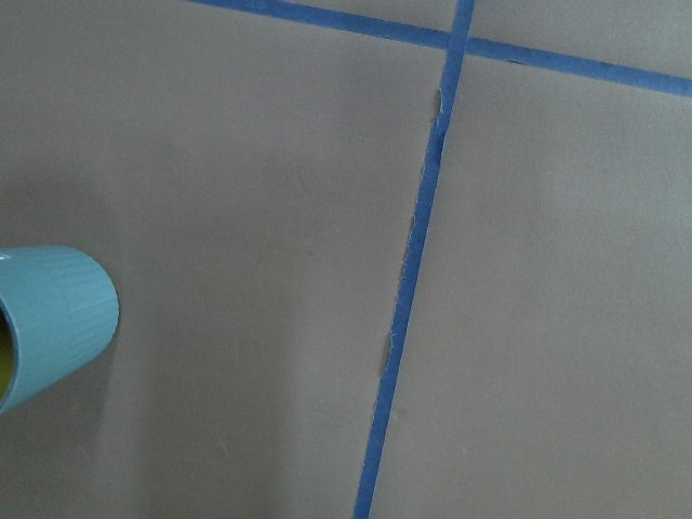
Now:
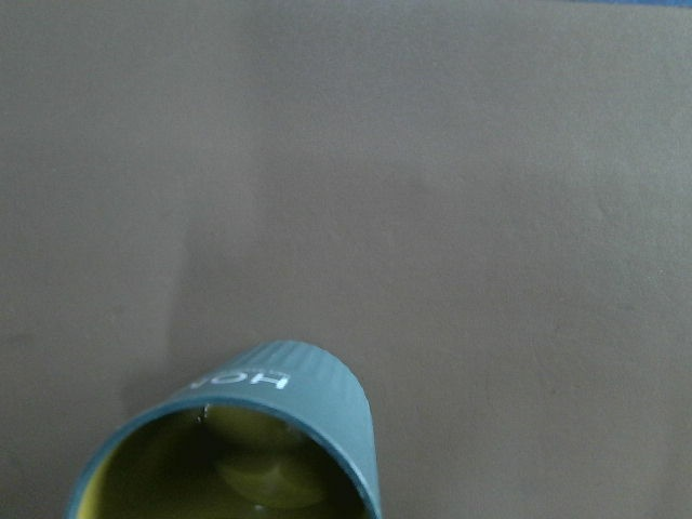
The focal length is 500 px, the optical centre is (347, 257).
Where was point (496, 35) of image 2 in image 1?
[236, 41]
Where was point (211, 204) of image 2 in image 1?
[18, 142]
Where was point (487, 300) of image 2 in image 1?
[211, 235]
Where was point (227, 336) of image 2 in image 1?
[23, 239]
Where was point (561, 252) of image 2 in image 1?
[267, 207]
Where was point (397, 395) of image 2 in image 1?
[141, 295]
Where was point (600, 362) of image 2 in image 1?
[287, 289]
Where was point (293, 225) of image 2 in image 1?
[76, 164]
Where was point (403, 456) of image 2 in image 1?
[142, 338]
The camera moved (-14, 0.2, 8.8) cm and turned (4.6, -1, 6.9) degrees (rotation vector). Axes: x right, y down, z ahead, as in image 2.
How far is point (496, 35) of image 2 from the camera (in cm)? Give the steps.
Match in image 1: (236, 41)
Lens distortion: small
With the camera's turn undone = (236, 41) rotated by (-4.6, 1, -6.9) degrees = (226, 101)
Parallax in x = 226 - 496 = -270 px
Pixels from centre = 226 - 347 = -121 px
Depth = (focal length · move right - pixels from centre · move ahead) / parallax = (500 · (-14) - (-121) · 8.8) / (-270) = (-7000 - (-1064.8)) / (-270) = -5935.2 / (-270) = 22.0 cm
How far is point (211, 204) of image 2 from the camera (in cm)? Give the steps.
Match in image 1: (18, 142)
Lens distortion: small
With the camera's turn undone = (18, 142) rotated by (-4.6, 1, -6.9) degrees = (25, 223)
Parallax in x = 25 - 211 = -186 px
Pixels from centre = 25 - 347 = -322 px
Depth = (focal length · move right - pixels from centre · move ahead) / parallax = (500 · (-14) - (-322) · 8.8) / (-186) = (-7000 - (-2833.6)) / (-186) = -4166.4 / (-186) = 22.4 cm
